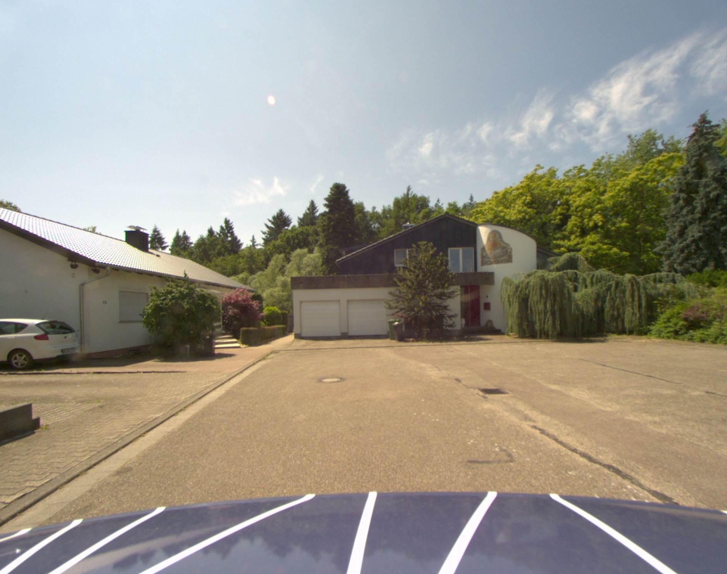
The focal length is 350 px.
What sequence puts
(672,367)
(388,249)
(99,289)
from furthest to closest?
(388,249), (99,289), (672,367)

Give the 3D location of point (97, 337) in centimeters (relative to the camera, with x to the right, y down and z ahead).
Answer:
(-1012, 196, 1366)

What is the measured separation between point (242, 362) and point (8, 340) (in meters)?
6.75

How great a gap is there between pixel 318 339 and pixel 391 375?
11.3 metres

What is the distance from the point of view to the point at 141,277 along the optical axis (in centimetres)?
1619

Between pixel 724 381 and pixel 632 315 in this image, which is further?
pixel 632 315

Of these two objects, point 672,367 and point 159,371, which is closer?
point 672,367

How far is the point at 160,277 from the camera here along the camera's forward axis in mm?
16411

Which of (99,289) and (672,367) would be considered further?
(99,289)

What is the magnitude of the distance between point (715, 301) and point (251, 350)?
20.1 metres

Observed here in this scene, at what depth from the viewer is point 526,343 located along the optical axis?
1548 cm

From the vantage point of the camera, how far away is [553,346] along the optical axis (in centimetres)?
1430

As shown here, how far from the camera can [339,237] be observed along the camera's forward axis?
4539cm

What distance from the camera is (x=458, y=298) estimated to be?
66.1 ft

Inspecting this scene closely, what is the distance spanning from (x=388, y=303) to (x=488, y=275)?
603 centimetres

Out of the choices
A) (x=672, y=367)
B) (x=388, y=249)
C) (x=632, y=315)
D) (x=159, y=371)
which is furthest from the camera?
(x=388, y=249)

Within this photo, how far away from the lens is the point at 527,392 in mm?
7070

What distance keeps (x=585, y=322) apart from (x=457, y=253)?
39.3 feet

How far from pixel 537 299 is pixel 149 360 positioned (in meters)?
16.4

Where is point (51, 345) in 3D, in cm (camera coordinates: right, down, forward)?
(-985, 189, 1135)

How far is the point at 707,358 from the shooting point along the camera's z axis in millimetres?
9965

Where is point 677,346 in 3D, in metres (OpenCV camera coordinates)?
(11.69, 2.23, 12.67)

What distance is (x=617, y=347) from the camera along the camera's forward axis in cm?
1317
